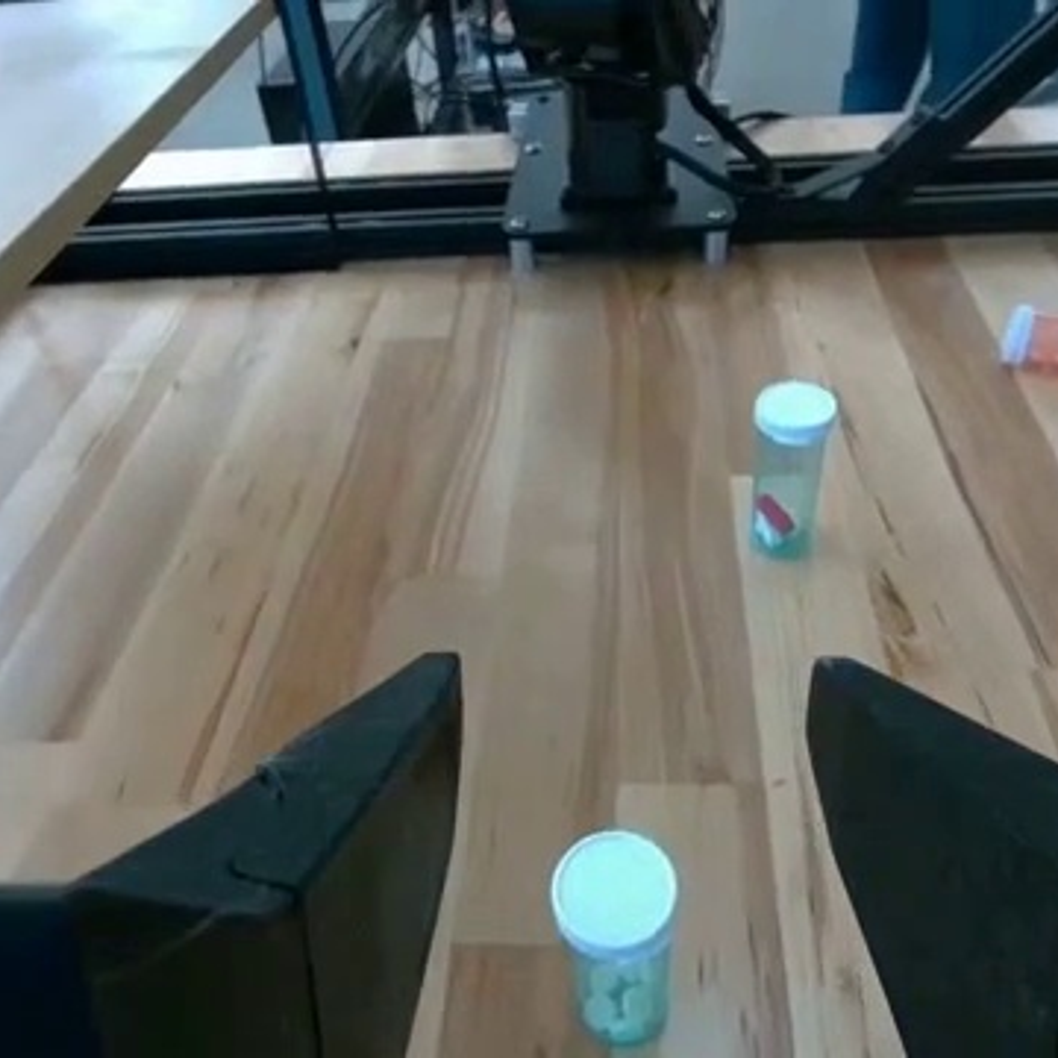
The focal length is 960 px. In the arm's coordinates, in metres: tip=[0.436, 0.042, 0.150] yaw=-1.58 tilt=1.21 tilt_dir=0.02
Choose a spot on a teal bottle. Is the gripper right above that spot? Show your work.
Teal bottle: pixel (615, 918)
Going straight down, the gripper lands: below the image
Error right in the image ~ -0.009 m
Error up in the image ~ 0.026 m
Image right, in the arm's axes = (cos(yaw), sin(yaw)) = (cos(-1.58), sin(-1.58)) = (-0.009, -1.000)
Image up, in the arm's axes = (-sin(yaw), cos(yaw)) = (1.000, -0.009)
Move = error right * image right + error up * image up = -0.009 * (-0.009, -1.000) + 0.026 * (1.000, -0.009) = (0.026, 0.009) m
New position = tip + move = (0.436, 0.042) + (0.026, 0.009) = (0.462, 0.051) m
Length of the move = sqrt(0.026**2 + 0.009**2) = 0.028 m
Lined up (within 0.02 m)? 0.028 >= 0.02, so no
